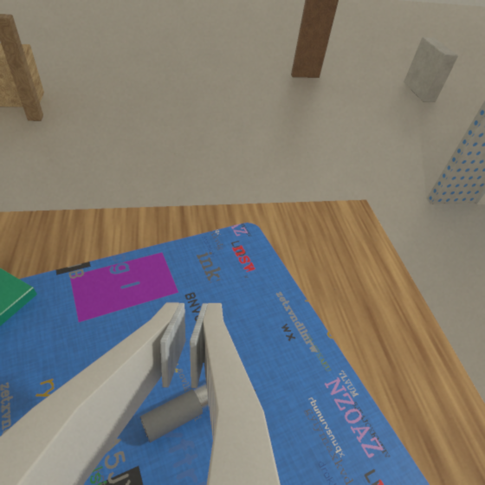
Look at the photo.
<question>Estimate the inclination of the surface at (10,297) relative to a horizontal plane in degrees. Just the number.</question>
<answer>1</answer>
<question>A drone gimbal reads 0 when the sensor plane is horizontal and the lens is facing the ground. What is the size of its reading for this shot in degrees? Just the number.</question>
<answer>43</answer>
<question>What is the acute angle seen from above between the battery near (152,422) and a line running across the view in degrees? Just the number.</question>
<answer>31</answer>
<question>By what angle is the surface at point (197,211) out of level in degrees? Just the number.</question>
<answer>0</answer>
